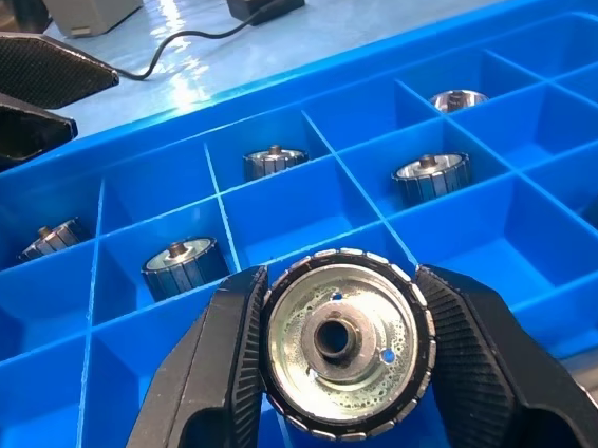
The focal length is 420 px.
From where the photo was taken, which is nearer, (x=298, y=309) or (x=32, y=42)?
(x=298, y=309)

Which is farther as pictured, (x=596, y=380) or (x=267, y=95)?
(x=267, y=95)

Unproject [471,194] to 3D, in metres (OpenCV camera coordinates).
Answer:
(0.065, -0.011, 0.157)

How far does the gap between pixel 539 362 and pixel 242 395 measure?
46mm

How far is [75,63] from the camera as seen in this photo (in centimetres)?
16.2

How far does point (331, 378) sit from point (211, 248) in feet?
0.340

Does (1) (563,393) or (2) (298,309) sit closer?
(1) (563,393)

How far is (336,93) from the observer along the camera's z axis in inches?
8.55

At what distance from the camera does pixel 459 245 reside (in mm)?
173

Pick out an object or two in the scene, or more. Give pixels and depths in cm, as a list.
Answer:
- roller (344,343): 8.2 cm

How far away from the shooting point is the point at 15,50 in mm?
155

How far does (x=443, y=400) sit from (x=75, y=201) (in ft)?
0.648

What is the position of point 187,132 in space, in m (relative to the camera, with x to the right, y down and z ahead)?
(-0.056, -0.046, 0.209)

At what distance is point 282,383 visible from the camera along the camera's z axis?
0.081 m

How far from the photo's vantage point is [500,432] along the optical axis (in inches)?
2.36

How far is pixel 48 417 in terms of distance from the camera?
15.3 centimetres

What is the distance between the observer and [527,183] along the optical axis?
0.153m

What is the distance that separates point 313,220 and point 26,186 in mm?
140
